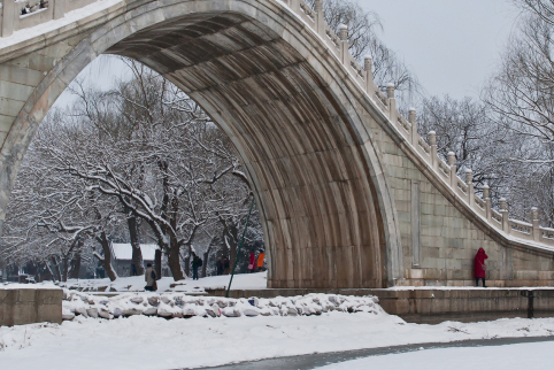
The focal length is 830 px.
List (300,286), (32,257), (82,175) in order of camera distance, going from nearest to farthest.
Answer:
(300,286), (82,175), (32,257)

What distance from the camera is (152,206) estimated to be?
33.0 meters

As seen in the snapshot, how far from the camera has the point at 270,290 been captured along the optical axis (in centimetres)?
2276

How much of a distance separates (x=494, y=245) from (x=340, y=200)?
4723 millimetres

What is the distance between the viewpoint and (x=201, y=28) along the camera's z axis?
19.6m

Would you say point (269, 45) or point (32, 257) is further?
point (32, 257)

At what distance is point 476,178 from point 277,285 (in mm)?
19286

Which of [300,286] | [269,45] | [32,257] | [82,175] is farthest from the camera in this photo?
[32,257]

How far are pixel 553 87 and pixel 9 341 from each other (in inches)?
720

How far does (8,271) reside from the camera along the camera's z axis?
60.1m

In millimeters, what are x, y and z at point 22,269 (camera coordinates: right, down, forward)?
(-21141, 7038, 71779)

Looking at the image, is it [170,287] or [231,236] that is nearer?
[170,287]

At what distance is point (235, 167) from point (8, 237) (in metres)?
15.6

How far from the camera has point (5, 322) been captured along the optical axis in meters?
12.5

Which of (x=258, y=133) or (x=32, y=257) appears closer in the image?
(x=258, y=133)

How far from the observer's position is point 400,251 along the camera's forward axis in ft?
70.5

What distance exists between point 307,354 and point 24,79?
263 inches

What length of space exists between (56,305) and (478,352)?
6553 millimetres

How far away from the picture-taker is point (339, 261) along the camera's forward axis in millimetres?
23035

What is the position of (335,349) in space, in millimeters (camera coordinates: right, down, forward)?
(1009, 2845, 14366)

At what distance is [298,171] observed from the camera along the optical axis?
916 inches

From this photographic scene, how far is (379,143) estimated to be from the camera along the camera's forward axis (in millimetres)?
21566

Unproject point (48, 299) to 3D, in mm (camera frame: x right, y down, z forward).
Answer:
(-3428, 1726, 12962)
